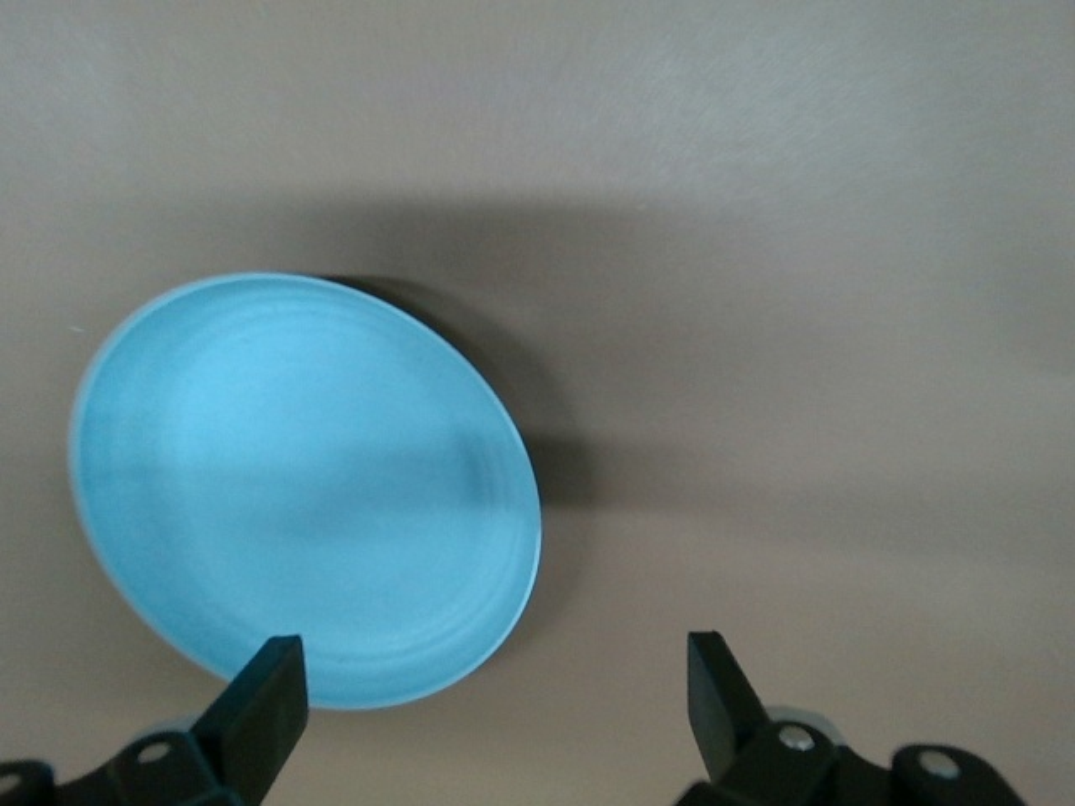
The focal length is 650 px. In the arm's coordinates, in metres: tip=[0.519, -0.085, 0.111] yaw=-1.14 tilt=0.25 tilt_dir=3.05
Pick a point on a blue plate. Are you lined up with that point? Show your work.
Blue plate: pixel (303, 487)
Going straight down, the gripper lands at: (546, 461)
Gap right in the image ~ -0.108 m
Gap up in the image ~ -0.017 m
Image right, in the arm's axes = (cos(yaw), sin(yaw)) = (cos(-1.14), sin(-1.14)) = (0.418, -0.909)
Image up, in the arm's axes = (-sin(yaw), cos(yaw)) = (0.909, 0.418)
Move = gap right * image right + gap up * image up = -0.108 * (0.418, -0.909) + (-0.017) * (0.909, 0.418) = (-0.061, 0.091) m
Target = tip + move = (0.519, -0.085) + (-0.061, 0.091) = (0.458, 0.006) m
Distance to move = sqrt((-0.061)**2 + 0.091**2) = 0.110 m
Lined up (within 0.02 m)? 0.110 >= 0.02, so no
